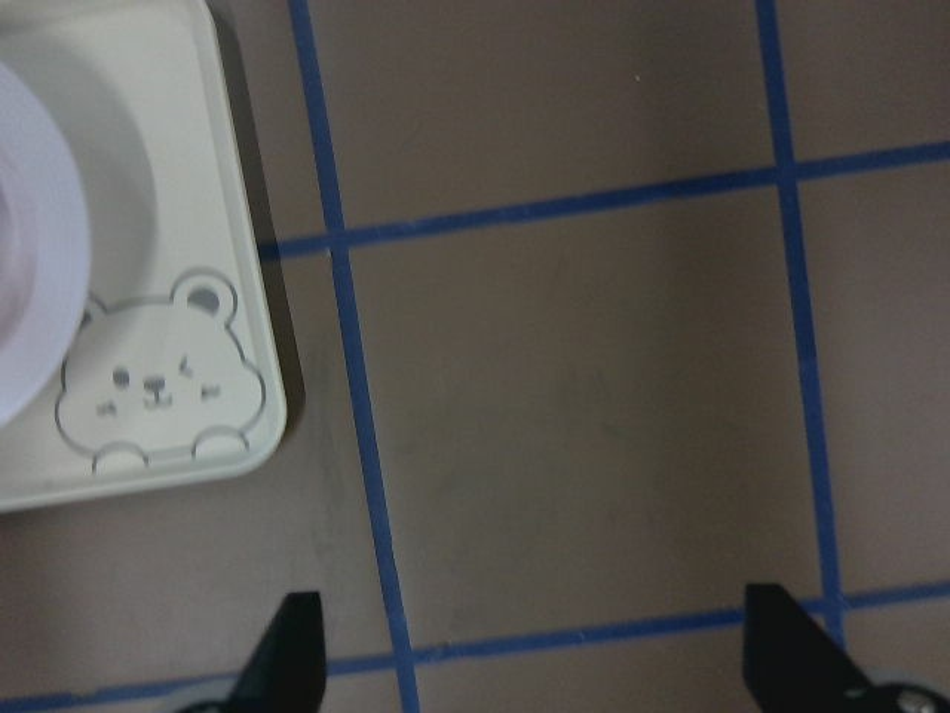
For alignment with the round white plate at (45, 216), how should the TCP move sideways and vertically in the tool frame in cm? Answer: Left by 23.7 cm, then up by 11.3 cm.
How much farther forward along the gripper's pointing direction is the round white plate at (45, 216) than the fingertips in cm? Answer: 20.6 cm.
